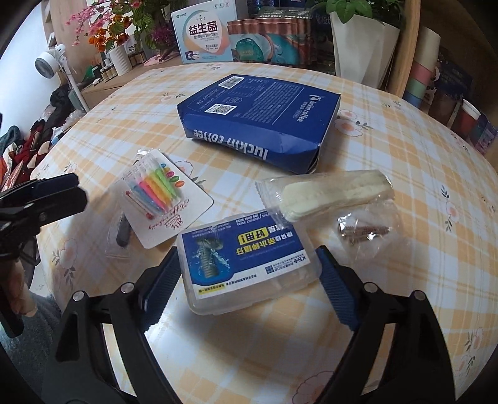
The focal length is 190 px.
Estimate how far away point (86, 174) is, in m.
0.204
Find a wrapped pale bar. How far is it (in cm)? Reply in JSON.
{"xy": [330, 193], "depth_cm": 12.0}
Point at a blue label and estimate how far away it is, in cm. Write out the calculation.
Location: (246, 258)
Edge pixels: (188, 267), (298, 236)
Size in pixels = sqrt((298 - 188)^2 + (267 - 236)^2) = 114 px
Actual size ≈ 6.4 cm
Depth = focal length * actual size / size in pixels = 190 * 6.4 / 114 = 10.7 cm
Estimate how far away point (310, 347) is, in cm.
9.1
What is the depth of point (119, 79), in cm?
72.2
